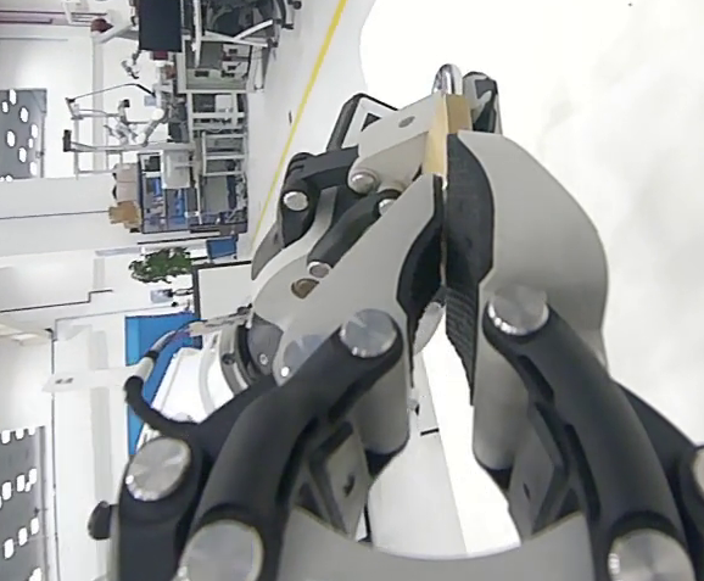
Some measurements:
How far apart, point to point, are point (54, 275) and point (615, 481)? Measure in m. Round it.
6.5
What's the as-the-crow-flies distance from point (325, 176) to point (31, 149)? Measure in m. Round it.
6.5
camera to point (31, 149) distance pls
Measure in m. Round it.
5.8
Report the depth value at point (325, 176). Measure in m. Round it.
0.2
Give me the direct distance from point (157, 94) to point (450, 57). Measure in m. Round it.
5.6
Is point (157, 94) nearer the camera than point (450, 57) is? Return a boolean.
false
